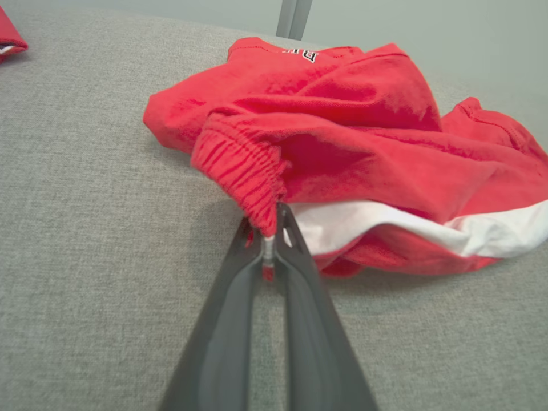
From this vantage point, how far off is the waistband near (236, 170)?
1. 9 centimetres
2. 37 centimetres
3. 18 centimetres
1.
depth from camera for pixel (415, 350)
1. 7 centimetres
2. 25 centimetres
3. 13 centimetres
3.
What distance separates pixel (76, 63) from the camera?
1. 20 centimetres
2. 12 centimetres
1.
Quick check: how far is pixel (415, 350) from pixel (206, 265)?
1. 7 centimetres
2. 5 centimetres
3. 11 centimetres
3.
Is pixel (206, 265) nearer than 30 centimetres to the camera or not?
1. Yes
2. No
1.
Let me know the depth of pixel (198, 180).
1. 7 centimetres
2. 16 centimetres
2.
